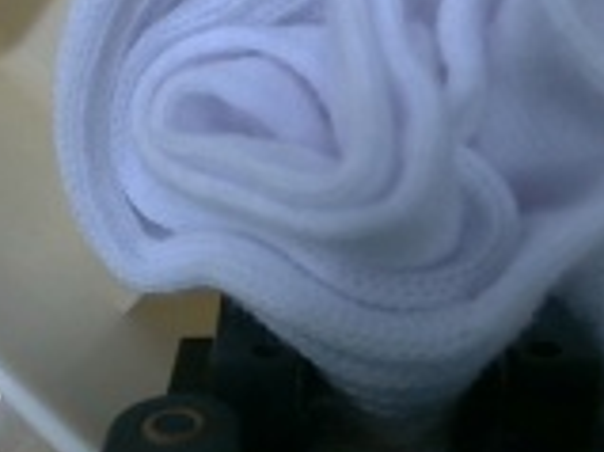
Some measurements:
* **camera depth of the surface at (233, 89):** 3.2 inches.
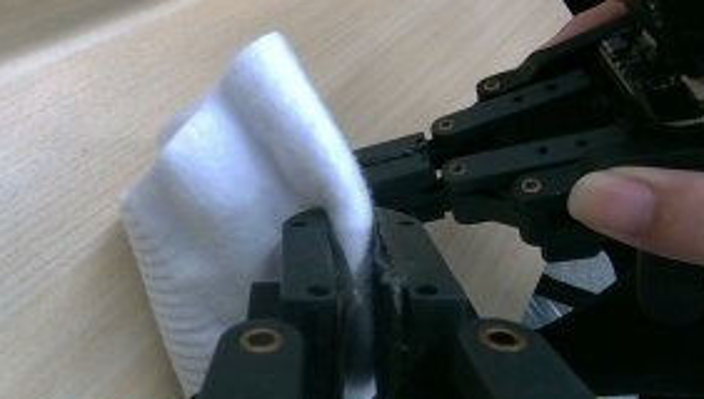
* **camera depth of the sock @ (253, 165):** 4.3 inches.
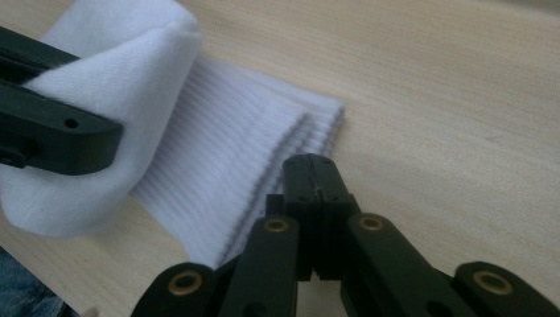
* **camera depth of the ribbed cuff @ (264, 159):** 3.9 inches.
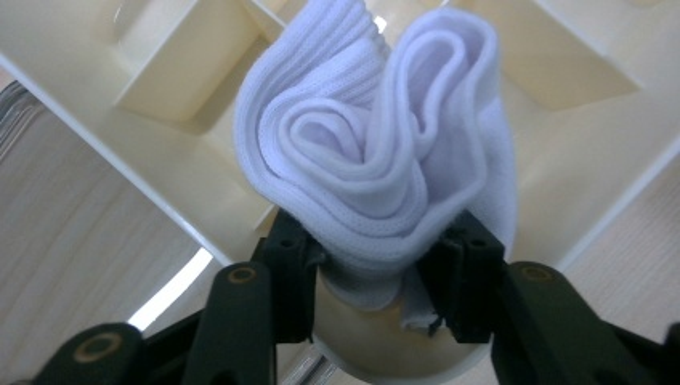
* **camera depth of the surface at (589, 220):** 3.4 inches.
